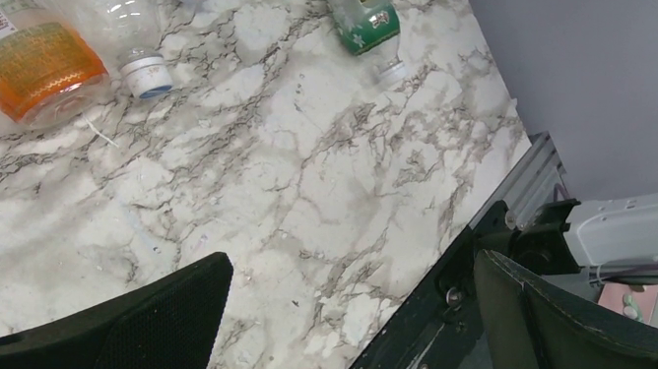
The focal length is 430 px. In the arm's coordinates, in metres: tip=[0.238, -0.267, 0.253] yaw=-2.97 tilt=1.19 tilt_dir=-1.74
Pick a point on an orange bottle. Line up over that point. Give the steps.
Orange bottle: at (19, 48)
Where the gripper would land: (161, 276)
Error right in the picture ≈ -0.104 m
Error up in the picture ≈ 0.127 m
Picture right, in the arm's axes = (cos(yaw), sin(yaw)) = (cos(-2.97), sin(-2.97)) = (-0.985, -0.171)
Picture up, in the arm's axes = (-sin(yaw), cos(yaw)) = (0.171, -0.985)
Move = error right × picture right + error up × picture up = -0.104 × (-0.985, -0.171) + 0.127 × (0.171, -0.985) = (0.124, -0.107) m
Goal = tip + move = (0.238, -0.267) + (0.124, -0.107) = (0.362, -0.374) m
Distance to move = √(0.124² + (-0.107)²) = 0.164 m
Lined up before the move (within 0.02 m)? 0.164 ≥ 0.02, so no
